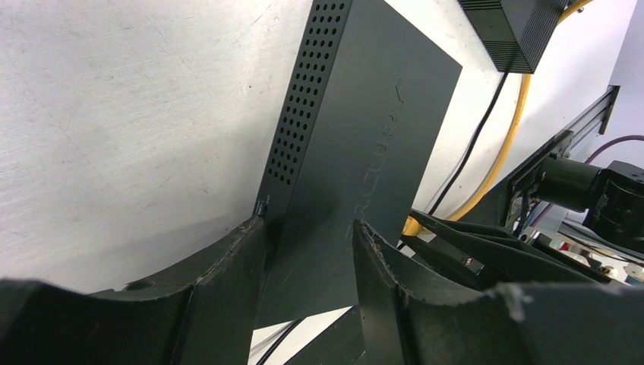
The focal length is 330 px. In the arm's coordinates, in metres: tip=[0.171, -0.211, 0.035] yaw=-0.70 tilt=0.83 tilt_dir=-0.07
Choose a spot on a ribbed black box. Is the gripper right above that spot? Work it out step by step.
Ribbed black box: at (512, 23)
Going straight down, the gripper lands at: (307, 222)
Error right in the picture ≈ 0.169 m
Error up in the picture ≈ 0.085 m
Picture right, in the arm's axes = (cos(yaw), sin(yaw)) = (cos(-0.70), sin(-0.70)) = (0.765, -0.644)
Picture up, in the arm's axes = (-sin(yaw), cos(yaw)) = (0.644, 0.765)
Move = error right × picture right + error up × picture up = 0.169 × (0.765, -0.644) + 0.085 × (0.644, 0.765) = (0.184, -0.044) m
New position = tip + move = (0.171, -0.211) + (0.184, -0.044) = (0.355, -0.255) m
Length of the move = √(0.184² + (-0.044)²) = 0.189 m
Lined up (within 0.02 m)? 0.189 ≥ 0.02, so no
